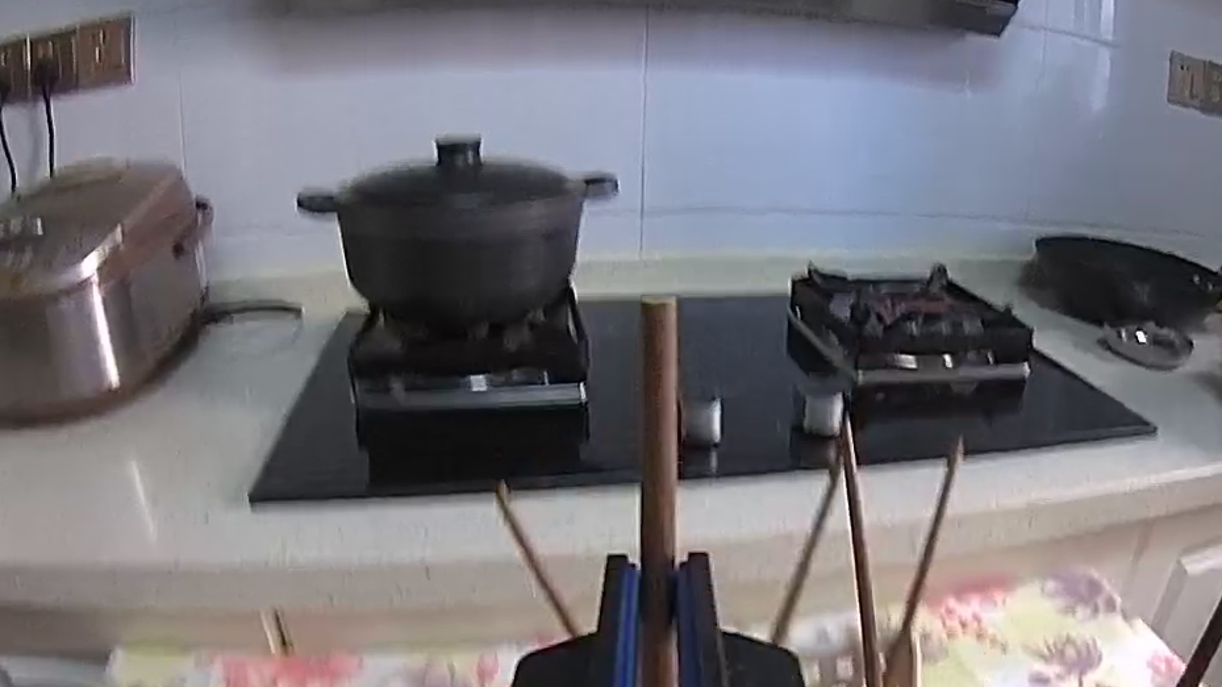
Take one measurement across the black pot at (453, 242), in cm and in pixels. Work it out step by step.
Physical size ≈ 26.7 cm
Opposite edges: (349, 278), (614, 177)
Apparent size = √((614 − 349)² + (278 − 177)²) = 284 px
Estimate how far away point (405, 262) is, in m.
0.655
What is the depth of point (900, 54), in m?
1.030
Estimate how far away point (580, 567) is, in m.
0.514
